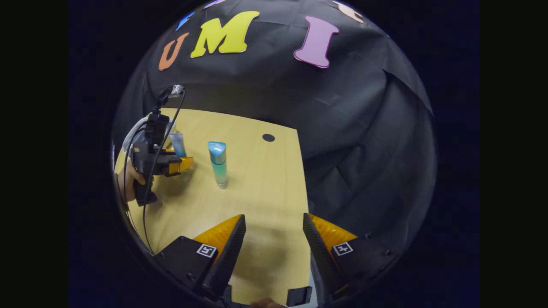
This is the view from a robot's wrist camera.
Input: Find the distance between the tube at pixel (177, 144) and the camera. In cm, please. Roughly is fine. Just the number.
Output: 29
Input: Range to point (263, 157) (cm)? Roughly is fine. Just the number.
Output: 49
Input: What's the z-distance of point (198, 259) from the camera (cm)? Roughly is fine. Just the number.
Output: 6
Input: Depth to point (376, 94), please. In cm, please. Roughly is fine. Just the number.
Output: 49
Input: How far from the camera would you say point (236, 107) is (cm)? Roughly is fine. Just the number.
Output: 65
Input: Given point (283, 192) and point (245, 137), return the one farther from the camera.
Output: point (245, 137)
